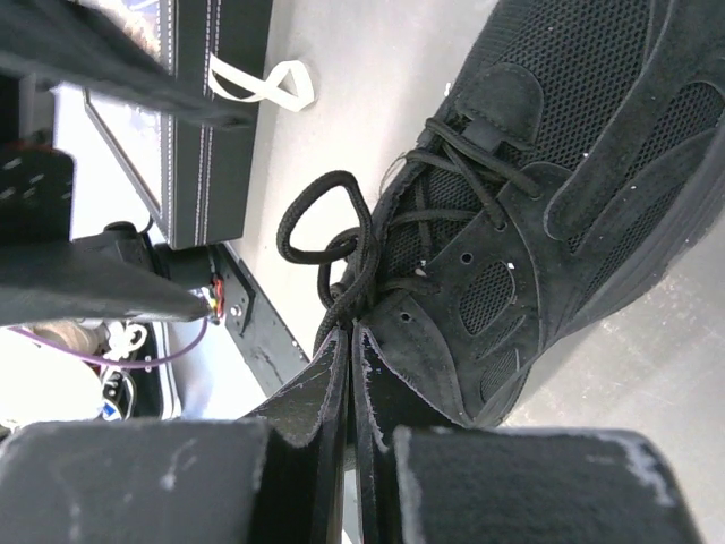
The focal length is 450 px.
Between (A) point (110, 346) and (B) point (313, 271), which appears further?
(A) point (110, 346)

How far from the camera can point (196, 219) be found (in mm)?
433

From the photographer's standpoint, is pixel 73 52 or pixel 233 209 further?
pixel 233 209

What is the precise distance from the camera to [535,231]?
0.147m

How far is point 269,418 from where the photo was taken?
0.247 ft

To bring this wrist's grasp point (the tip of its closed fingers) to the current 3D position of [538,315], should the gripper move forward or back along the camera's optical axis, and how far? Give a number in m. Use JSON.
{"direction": "forward", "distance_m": 0.019}

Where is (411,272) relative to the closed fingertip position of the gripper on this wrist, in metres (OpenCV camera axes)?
(0.022, -0.021, 0.014)

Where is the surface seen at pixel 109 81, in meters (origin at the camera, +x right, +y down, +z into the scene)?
(-0.071, -0.055, 0.123)

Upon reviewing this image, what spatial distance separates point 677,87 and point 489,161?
0.055 meters

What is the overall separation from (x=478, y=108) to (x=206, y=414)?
0.718 m

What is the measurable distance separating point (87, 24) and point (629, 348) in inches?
9.61

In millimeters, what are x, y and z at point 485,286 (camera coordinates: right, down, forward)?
(44, 4, 157)

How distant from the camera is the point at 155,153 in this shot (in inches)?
16.82

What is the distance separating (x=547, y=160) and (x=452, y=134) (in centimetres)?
3.2

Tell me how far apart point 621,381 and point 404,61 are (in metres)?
0.210

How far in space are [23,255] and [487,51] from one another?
7.34 inches

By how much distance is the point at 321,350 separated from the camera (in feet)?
0.388

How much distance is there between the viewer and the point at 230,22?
0.340 metres

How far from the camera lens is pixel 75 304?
0.148 metres

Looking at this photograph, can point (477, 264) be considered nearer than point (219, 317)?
Yes

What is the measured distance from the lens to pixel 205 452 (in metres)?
0.032

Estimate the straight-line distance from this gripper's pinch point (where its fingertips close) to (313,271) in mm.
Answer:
248

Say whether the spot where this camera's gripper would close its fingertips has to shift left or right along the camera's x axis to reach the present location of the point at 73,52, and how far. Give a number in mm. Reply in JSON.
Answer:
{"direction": "left", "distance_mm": 77}

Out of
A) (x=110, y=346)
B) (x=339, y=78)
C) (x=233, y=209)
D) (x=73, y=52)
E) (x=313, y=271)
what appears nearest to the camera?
(x=73, y=52)

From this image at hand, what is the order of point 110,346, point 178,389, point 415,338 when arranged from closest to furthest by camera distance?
point 415,338 → point 110,346 → point 178,389

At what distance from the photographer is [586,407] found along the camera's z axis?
0.732 ft

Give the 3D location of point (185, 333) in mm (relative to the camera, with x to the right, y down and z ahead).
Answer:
(-287, 94, 717)
